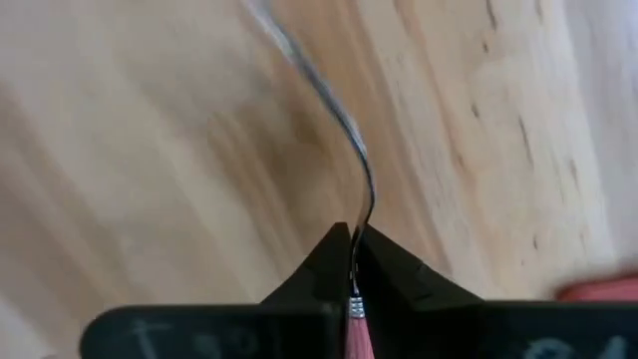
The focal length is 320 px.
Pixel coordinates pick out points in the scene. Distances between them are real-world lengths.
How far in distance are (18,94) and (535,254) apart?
0.194m

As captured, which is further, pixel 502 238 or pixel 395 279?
pixel 502 238

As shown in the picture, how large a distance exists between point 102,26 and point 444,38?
108 millimetres

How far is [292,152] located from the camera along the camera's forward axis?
0.112 meters

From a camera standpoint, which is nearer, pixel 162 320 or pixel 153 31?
pixel 162 320

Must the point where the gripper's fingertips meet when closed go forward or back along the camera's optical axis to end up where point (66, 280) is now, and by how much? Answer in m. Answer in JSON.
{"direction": "forward", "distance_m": 0.020}

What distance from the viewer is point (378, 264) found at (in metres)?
0.074

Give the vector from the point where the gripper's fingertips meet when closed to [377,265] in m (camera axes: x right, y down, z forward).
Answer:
(0.002, 0.001, -0.034)

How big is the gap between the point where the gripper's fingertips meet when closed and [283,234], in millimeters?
29

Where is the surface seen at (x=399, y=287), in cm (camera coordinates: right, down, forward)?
(1.5, 2.1, 6.3)

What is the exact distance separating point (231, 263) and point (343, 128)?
0.223 feet

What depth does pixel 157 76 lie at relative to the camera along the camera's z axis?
0.105 metres

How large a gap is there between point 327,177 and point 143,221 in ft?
0.235

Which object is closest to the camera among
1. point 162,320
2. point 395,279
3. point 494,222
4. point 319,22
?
point 162,320

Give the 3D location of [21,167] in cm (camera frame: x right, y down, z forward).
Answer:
(-10.9, -0.5, 11.5)

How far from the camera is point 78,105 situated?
108mm

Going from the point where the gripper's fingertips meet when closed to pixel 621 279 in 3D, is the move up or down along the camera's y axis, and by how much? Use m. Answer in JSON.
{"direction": "down", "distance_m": 0.021}

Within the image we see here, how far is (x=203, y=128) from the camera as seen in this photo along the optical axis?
0.361 ft

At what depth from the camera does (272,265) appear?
0.414 ft

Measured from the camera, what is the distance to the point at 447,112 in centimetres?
10.8

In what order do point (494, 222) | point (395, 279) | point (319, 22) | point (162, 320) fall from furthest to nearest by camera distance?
point (494, 222), point (319, 22), point (395, 279), point (162, 320)

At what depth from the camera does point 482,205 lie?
0.119 m

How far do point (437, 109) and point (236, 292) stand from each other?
0.103 metres

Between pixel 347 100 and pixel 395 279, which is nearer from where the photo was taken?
pixel 395 279

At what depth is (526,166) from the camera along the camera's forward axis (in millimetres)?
114

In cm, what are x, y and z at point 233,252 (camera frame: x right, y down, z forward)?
(-3.5, 2.8, 12.5)
